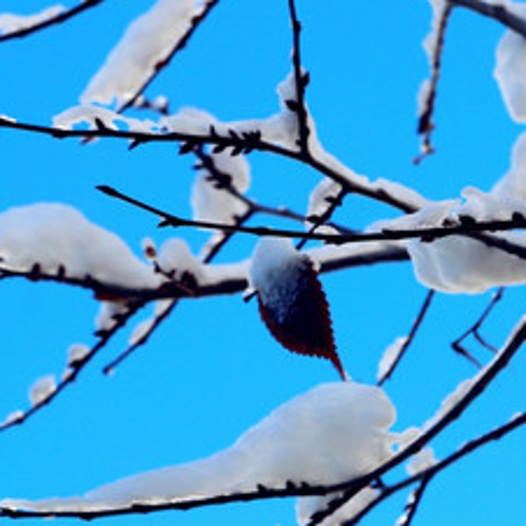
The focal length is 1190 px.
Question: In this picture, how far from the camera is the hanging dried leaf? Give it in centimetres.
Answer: around 46.8 centimetres

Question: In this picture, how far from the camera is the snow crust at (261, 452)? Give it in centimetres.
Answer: around 49.8 centimetres

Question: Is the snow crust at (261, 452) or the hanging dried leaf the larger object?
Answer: the snow crust

